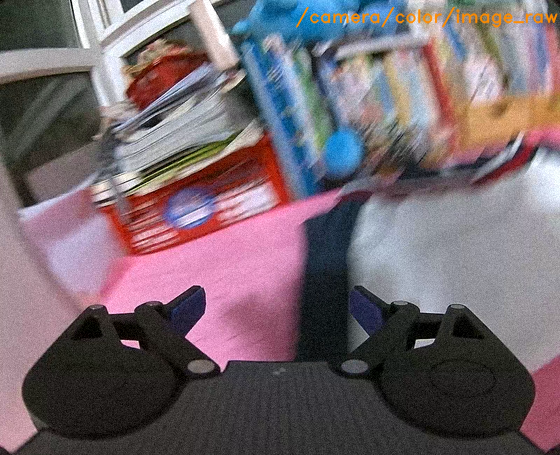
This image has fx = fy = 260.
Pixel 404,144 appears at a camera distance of 42.0 centimetres.
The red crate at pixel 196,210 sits 45.4 centimetres from the camera.
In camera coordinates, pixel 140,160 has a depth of 36.5 centimetres.
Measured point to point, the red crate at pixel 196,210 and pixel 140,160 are 13.6 centimetres apart.
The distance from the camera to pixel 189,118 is 33.1 centimetres.
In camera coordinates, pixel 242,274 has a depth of 32.3 centimetres.
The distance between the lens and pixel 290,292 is 26.5 centimetres.
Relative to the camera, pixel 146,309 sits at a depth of 8.9 centimetres.
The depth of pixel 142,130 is 37.7 centimetres.
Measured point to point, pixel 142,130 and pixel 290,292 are 35.1 centimetres apart.
